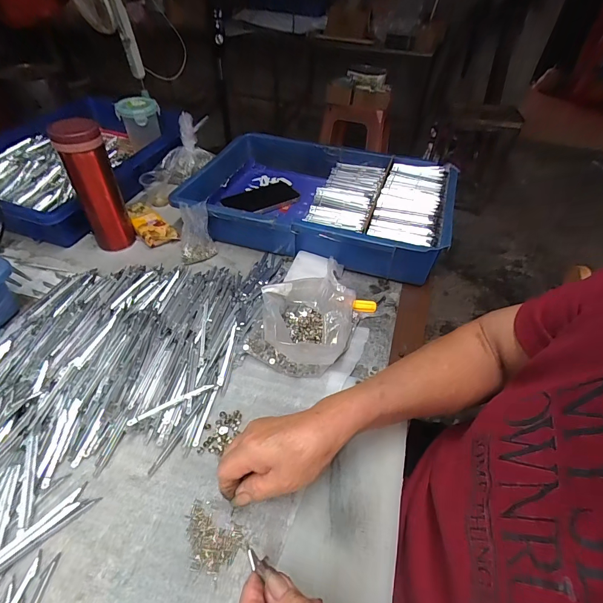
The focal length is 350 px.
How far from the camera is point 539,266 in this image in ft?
4.671

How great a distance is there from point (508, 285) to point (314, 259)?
1.166 m

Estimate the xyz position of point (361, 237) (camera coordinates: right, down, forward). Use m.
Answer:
(0.083, -0.088, 0.486)

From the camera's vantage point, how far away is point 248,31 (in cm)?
145.7

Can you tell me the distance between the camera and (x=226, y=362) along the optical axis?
423 mm

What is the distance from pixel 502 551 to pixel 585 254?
1.601m

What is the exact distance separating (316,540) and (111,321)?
31.5cm

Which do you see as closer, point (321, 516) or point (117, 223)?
point (321, 516)

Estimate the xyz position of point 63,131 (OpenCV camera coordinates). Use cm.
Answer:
(-29.2, -20.9, 43.6)

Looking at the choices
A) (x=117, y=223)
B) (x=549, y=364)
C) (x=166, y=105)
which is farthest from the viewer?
(x=166, y=105)

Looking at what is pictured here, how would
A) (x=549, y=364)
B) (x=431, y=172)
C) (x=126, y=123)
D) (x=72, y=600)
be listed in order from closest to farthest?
(x=549, y=364)
(x=72, y=600)
(x=431, y=172)
(x=126, y=123)

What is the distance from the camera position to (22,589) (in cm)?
27.8

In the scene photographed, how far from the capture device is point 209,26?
56.88 inches

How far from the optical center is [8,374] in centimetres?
38.4

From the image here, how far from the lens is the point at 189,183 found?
22.44 inches

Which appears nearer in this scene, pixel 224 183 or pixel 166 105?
pixel 224 183

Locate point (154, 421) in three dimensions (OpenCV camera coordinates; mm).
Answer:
(-151, 123, 365)

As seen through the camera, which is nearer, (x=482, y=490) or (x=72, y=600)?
(x=482, y=490)

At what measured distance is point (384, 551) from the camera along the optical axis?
29.8cm

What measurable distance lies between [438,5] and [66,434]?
1.533m

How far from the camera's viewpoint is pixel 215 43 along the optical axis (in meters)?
1.540

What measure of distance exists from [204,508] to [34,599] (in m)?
0.135

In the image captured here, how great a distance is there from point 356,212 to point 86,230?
434 mm
